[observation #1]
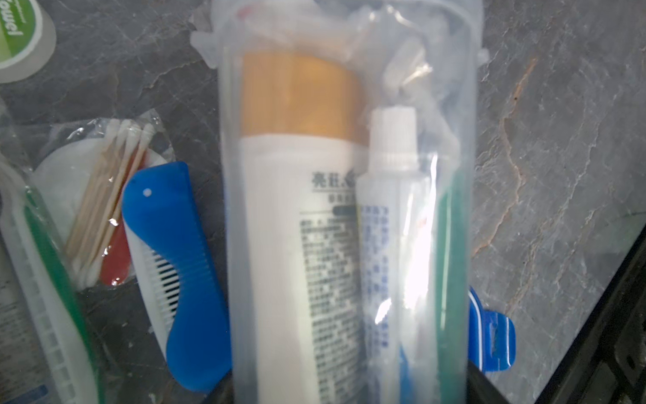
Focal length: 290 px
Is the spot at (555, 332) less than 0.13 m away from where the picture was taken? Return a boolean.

false

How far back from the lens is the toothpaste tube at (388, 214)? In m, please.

0.060 m

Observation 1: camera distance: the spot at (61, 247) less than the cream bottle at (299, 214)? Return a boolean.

false

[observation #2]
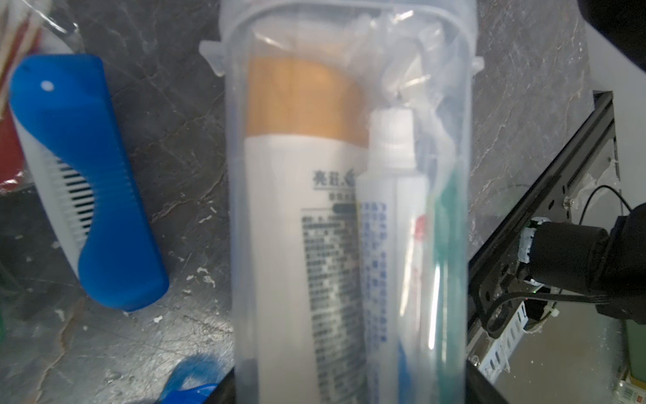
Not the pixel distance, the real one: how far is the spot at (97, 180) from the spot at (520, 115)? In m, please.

0.351 m

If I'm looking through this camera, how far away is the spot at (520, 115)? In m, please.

0.289 m

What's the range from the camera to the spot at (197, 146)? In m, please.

0.149 m

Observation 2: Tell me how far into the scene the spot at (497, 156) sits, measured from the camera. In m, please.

0.273 m

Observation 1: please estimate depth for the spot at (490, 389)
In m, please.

0.070 m

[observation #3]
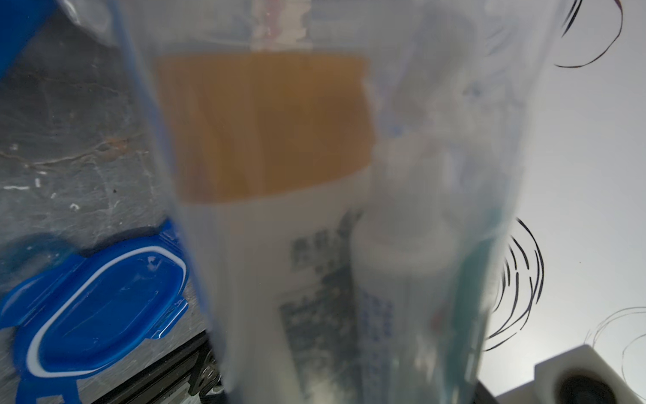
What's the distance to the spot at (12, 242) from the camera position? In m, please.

0.124 m

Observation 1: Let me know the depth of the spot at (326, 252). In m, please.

0.062 m

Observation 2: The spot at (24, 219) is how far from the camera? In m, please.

0.122 m

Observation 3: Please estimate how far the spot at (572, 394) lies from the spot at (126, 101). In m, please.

0.233 m

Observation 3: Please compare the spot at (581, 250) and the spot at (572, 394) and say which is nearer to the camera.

the spot at (572, 394)

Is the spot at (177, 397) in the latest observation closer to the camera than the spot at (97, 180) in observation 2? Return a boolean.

false

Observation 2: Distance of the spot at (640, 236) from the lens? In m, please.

0.201 m

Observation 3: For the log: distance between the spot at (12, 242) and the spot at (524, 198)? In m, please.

0.638 m

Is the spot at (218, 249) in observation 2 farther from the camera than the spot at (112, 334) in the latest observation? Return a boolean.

false

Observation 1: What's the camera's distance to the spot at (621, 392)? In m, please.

0.185 m

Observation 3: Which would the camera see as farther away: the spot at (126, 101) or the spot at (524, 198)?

the spot at (524, 198)

